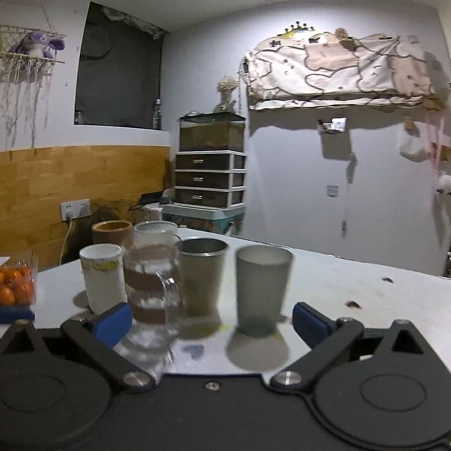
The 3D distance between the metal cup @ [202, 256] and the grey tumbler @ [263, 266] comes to 3.5 inches.
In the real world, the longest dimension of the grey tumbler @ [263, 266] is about 4.9 inches.
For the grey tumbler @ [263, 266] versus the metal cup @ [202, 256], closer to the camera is the grey tumbler.
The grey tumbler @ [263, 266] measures 2.4 inches across.
